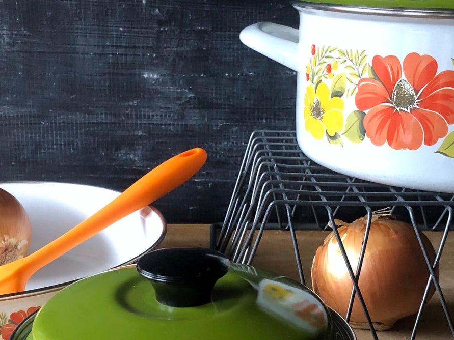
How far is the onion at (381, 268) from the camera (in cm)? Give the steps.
Edge pixels: (310, 271), (429, 271)
Physical size ≈ 9.2 cm
Apparent size = 429 - 310 = 119 px
Focal length ≈ 740 px
Depth = focal length * physical size / apparent size = 740 * 9.2 / 119 = 57.2 cm
